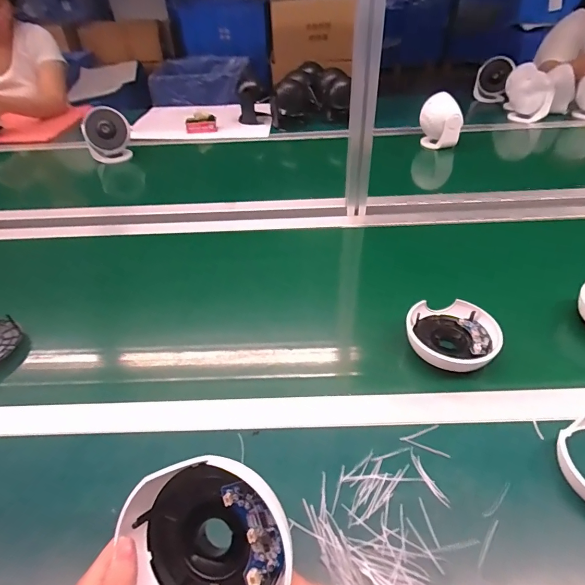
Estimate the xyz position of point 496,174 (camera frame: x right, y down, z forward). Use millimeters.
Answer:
(840, -485, 1606)

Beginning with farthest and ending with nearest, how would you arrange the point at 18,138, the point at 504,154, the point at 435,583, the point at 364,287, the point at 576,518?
the point at 18,138, the point at 504,154, the point at 364,287, the point at 576,518, the point at 435,583

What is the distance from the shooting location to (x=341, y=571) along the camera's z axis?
0.346 meters

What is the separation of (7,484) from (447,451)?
48.7 cm

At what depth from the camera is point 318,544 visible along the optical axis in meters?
0.361

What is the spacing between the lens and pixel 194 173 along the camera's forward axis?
139.9cm

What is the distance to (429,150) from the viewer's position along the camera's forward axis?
1132mm

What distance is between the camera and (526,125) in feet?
4.181

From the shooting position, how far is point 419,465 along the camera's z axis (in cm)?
41.4

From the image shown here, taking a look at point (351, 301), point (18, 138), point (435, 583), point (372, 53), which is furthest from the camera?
point (18, 138)

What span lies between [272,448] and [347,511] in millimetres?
101

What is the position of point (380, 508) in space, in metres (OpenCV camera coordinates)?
(0.087, 0.213, 0.384)

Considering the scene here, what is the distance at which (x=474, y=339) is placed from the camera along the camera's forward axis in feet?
1.712

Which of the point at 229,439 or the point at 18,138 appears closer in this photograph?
the point at 229,439

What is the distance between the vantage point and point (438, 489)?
15.60 inches

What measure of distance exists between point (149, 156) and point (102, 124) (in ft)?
0.539

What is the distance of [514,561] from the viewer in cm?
35.1

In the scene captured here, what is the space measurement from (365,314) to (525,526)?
2.510ft

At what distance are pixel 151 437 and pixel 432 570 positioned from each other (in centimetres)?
31.5

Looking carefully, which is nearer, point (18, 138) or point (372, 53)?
point (372, 53)

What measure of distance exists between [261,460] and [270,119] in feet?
4.093

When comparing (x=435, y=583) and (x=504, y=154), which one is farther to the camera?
(x=504, y=154)

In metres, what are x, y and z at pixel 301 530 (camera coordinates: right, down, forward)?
(0.008, 0.224, 0.368)
